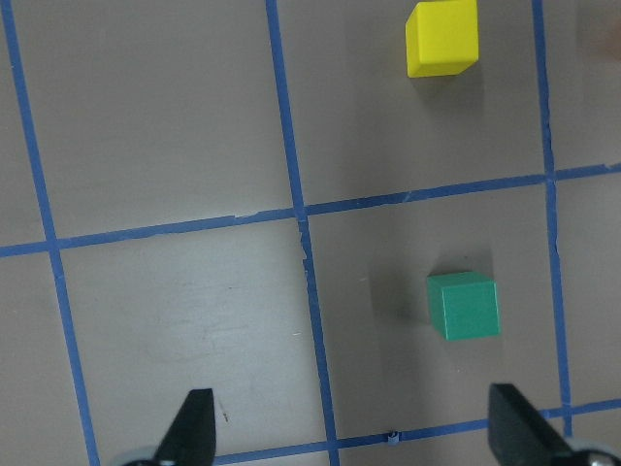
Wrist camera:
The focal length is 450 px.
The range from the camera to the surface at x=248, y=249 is 43.3cm.
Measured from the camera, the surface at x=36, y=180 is 42.3cm away.
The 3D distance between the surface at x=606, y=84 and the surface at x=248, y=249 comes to 37.4cm.
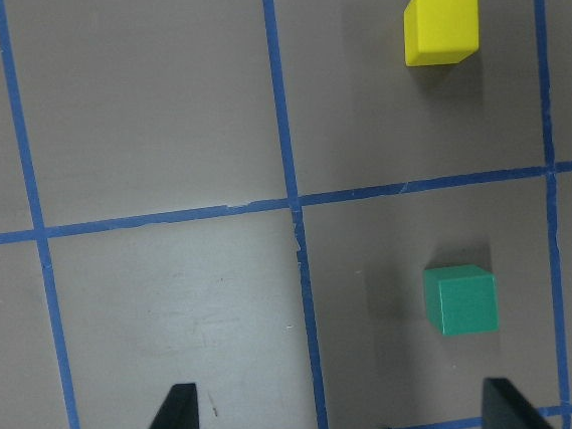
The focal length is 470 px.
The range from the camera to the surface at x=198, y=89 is 42.9cm.
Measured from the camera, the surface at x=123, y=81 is 42.9cm away.
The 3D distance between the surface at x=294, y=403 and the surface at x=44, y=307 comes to 25.5cm.
